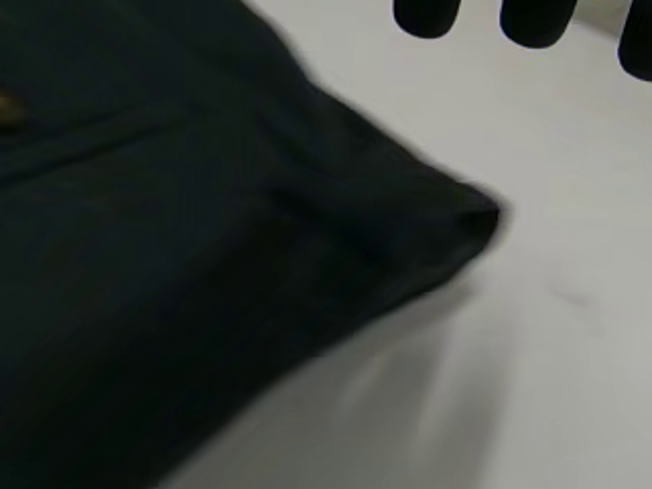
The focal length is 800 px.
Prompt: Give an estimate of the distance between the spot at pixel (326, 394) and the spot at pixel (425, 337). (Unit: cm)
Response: roughly 6.1 centimetres

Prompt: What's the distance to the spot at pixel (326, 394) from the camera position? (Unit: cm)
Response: roughly 31.1 centimetres

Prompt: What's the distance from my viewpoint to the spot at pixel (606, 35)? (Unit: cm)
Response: roughly 64.3 centimetres

